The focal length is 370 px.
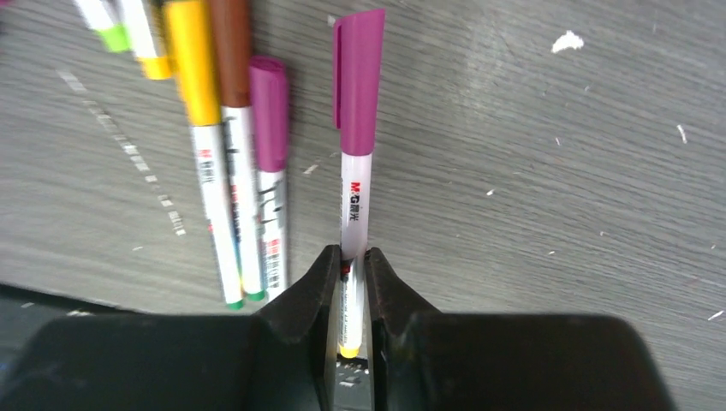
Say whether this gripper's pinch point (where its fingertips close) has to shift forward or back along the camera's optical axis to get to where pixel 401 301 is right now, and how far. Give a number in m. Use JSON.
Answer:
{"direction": "back", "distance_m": 0.062}

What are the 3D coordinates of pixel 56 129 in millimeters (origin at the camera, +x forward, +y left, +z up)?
(148, 122, 33)

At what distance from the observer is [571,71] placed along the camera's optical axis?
5.30 inches

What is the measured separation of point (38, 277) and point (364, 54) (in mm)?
208

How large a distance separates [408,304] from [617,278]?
161 millimetres

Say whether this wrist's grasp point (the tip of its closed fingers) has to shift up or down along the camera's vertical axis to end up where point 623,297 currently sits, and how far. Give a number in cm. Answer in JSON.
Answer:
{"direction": "down", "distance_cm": 2.9}

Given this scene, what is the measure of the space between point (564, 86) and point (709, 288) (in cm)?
14.8

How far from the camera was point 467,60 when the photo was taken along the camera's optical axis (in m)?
0.133

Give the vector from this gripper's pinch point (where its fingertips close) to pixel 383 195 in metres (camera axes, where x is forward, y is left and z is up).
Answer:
(0.014, -0.014, 0.024)

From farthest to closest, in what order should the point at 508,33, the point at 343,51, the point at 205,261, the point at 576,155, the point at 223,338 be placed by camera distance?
the point at 205,261 → the point at 576,155 → the point at 508,33 → the point at 343,51 → the point at 223,338

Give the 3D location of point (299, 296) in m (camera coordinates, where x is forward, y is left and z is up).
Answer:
(0.091, 0.015, -0.021)

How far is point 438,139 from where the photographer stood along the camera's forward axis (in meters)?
0.149

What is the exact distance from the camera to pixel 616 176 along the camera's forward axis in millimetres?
158

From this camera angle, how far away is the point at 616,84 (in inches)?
5.39

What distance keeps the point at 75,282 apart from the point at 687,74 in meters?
0.290

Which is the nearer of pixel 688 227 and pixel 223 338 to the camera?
pixel 223 338

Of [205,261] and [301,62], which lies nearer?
[301,62]

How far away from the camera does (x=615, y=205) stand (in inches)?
6.52

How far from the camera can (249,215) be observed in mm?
159

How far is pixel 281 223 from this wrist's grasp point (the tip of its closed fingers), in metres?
0.036

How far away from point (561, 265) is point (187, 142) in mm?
183

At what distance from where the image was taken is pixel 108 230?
0.175 metres

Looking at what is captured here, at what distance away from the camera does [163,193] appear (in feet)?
0.538

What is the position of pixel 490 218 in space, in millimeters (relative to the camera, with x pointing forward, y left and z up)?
(170, -60, -4)

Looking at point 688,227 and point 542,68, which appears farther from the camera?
point 688,227

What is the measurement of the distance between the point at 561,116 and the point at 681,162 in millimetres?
60

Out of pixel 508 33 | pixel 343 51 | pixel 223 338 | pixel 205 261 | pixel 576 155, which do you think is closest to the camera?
pixel 223 338
